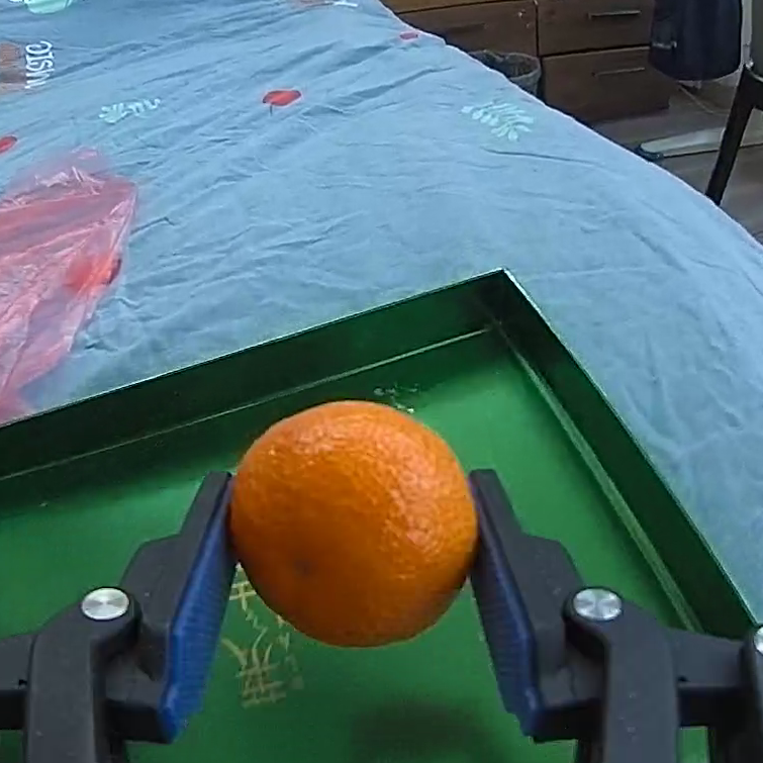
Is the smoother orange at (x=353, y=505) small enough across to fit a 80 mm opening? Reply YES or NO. YES
